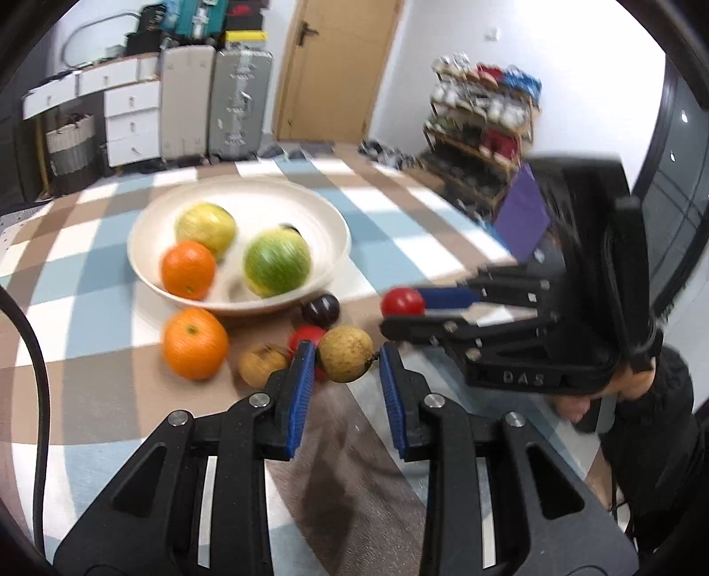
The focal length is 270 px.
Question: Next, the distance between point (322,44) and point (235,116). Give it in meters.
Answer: 1.02 meters

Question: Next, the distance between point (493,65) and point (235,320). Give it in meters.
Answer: 1.95 meters

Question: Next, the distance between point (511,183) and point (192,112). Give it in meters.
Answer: 1.82 meters

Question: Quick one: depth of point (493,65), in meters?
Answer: 1.13 meters

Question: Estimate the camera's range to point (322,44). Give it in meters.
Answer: 1.53 meters

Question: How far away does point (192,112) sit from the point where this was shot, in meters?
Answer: 1.14 meters

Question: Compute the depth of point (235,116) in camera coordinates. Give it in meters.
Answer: 1.28 meters

